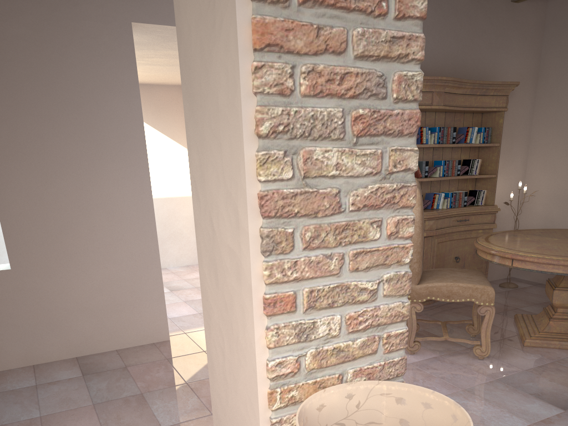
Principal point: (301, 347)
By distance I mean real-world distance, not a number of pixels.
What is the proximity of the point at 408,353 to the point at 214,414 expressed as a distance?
2.40m

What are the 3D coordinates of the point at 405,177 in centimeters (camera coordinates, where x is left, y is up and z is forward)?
(-26, 41, 123)

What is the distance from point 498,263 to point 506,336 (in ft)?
2.35

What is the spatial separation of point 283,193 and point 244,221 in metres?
0.10

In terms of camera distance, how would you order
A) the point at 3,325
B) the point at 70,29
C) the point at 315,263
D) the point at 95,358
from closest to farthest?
the point at 315,263, the point at 70,29, the point at 3,325, the point at 95,358

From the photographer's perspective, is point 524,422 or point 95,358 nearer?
point 524,422

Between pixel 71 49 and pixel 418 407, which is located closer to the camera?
pixel 418 407

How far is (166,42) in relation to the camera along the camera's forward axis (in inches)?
155

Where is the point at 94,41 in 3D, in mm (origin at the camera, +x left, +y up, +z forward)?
(1338, 1984, 3259)

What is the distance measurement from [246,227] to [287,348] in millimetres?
302

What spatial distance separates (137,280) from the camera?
3847 millimetres

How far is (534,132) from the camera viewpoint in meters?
5.34

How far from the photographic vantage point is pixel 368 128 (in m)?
1.13

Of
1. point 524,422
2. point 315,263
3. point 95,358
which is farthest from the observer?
point 95,358

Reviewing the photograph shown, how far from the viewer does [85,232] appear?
357 cm

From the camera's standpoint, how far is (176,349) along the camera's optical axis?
12.8ft

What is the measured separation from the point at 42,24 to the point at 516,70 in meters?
4.28

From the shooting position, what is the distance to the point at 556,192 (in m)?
5.25

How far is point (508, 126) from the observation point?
519 cm

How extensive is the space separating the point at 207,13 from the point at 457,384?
2640 millimetres

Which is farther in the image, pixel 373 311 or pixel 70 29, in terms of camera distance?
pixel 70 29

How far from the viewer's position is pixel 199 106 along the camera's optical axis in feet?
3.93

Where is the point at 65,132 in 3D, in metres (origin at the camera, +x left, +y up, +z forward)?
(1.56, 1.43, 3.33)
